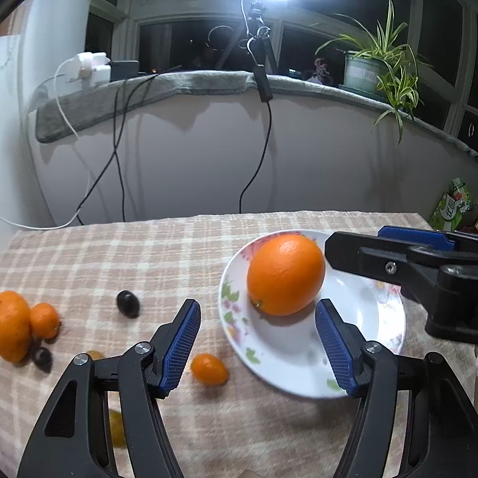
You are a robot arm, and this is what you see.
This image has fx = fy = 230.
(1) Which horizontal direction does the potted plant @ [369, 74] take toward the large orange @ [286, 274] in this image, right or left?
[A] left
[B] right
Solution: A
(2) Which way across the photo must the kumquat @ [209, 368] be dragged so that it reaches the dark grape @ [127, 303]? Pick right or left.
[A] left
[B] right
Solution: A
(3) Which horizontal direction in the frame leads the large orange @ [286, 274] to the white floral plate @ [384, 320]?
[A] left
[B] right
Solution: B
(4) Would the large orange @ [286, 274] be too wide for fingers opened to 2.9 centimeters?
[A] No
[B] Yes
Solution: B
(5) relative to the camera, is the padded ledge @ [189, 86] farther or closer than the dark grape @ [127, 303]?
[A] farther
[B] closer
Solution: A
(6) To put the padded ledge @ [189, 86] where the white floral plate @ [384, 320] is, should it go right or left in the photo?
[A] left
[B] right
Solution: B
